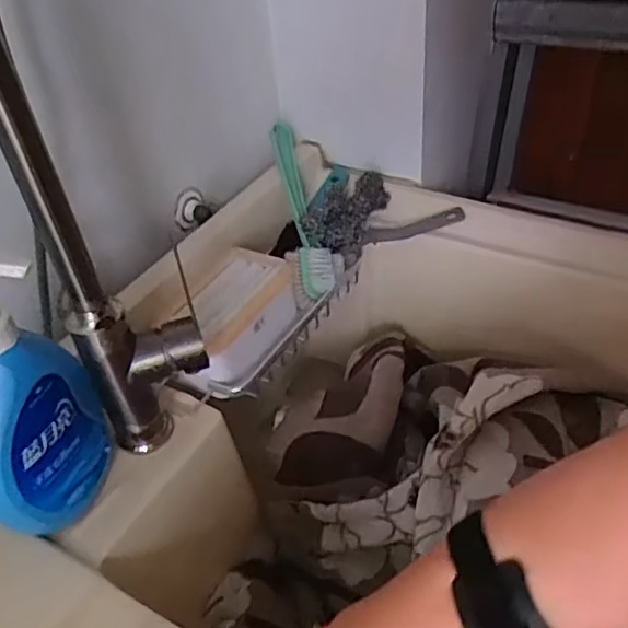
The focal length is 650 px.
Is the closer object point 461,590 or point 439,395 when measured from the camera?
point 461,590

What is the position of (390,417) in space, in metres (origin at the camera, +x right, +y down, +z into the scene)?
(0.069, 0.093, 0.589)

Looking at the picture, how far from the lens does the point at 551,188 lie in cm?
104.0

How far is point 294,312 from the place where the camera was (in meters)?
0.63

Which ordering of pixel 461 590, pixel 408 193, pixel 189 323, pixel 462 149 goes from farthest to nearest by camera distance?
pixel 462 149, pixel 408 193, pixel 189 323, pixel 461 590

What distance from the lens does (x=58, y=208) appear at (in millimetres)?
395

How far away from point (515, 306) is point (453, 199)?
130 mm

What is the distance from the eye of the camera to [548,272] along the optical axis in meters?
0.62

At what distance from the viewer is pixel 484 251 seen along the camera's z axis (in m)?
0.65

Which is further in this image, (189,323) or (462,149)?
(462,149)

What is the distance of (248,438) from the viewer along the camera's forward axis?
74.7 cm

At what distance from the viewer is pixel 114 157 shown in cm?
56.1

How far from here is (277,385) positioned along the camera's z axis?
76.8 cm

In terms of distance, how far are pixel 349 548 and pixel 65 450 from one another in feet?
0.87

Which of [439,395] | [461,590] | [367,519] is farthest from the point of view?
[439,395]

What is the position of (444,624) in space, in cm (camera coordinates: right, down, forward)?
(6.1, 14.5, 30.5)

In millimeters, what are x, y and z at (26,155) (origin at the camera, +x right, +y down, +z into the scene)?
(-162, -89, 367)

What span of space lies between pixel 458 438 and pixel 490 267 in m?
0.19

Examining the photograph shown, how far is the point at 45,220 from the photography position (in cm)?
39.2

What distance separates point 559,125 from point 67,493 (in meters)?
0.75

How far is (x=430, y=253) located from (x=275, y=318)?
185 mm

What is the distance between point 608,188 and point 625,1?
0.50m

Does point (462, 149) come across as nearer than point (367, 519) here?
No
